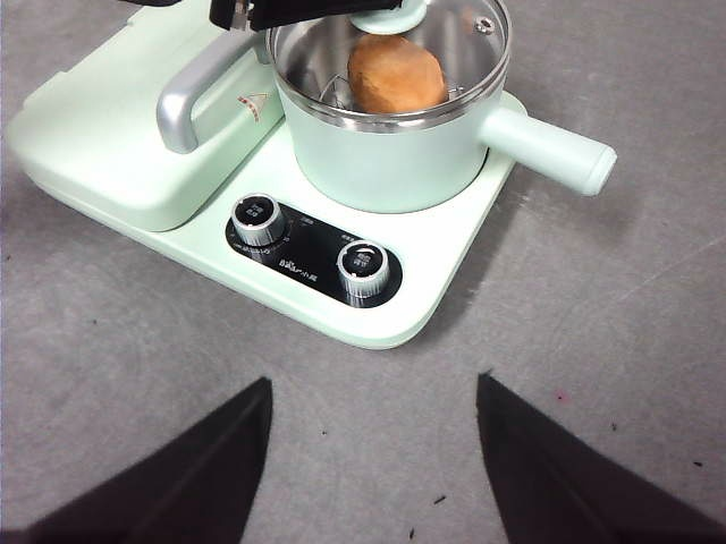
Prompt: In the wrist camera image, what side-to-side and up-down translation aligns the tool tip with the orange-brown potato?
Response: Needs 1.4 centimetres to the right and 6.9 centimetres up to point at the orange-brown potato.

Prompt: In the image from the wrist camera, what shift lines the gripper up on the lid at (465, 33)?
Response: Adjust 6.3 centimetres to the right and 9.6 centimetres up.

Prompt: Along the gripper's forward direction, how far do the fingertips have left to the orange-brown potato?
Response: It's 24.7 centimetres.

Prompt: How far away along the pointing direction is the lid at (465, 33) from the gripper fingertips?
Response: I'd say 28.0 centimetres.

